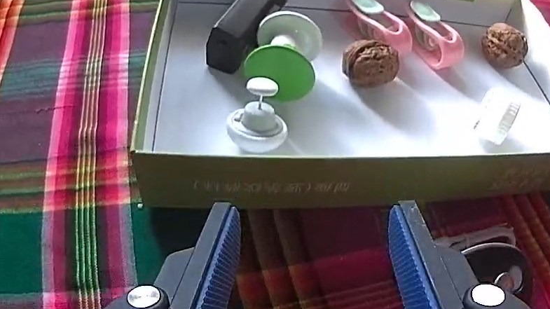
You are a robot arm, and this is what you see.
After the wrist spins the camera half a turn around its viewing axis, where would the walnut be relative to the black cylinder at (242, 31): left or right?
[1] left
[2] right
1
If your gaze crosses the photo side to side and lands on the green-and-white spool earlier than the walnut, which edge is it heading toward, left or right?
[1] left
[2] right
2
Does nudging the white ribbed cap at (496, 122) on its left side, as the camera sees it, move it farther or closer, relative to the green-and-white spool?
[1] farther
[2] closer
1
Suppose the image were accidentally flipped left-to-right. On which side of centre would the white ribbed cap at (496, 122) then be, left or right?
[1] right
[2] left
2
